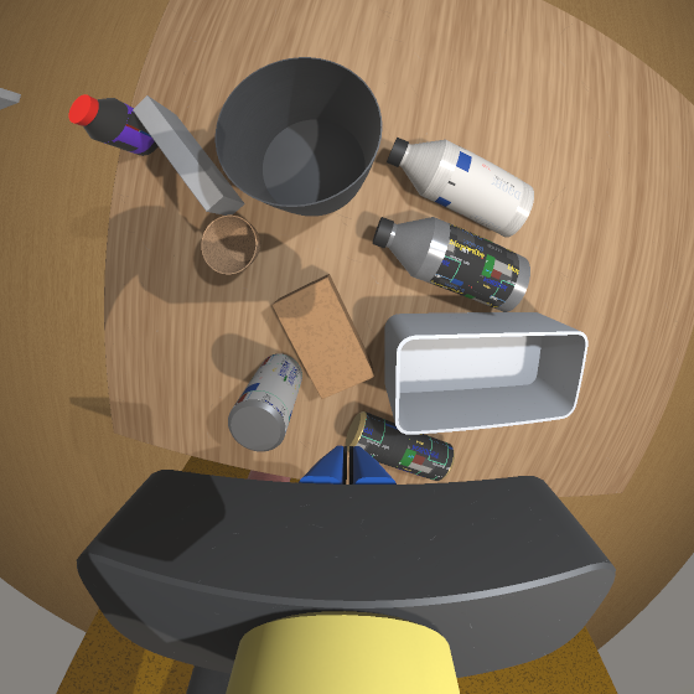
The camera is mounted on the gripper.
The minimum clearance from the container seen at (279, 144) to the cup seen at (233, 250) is 27 millimetres.
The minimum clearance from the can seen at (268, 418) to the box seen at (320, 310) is 16 millimetres.
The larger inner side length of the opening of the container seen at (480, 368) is 206 millimetres.
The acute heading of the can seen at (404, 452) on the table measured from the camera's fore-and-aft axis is 65°.
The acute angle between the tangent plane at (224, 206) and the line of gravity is 0°.
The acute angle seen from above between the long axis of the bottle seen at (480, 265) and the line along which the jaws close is 17°.
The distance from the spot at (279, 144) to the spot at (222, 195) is 105 millimetres.
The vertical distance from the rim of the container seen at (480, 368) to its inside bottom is 92 millimetres.
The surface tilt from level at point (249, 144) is 88°.
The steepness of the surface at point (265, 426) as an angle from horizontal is 0°.
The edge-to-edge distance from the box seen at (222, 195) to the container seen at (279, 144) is 26 millimetres.
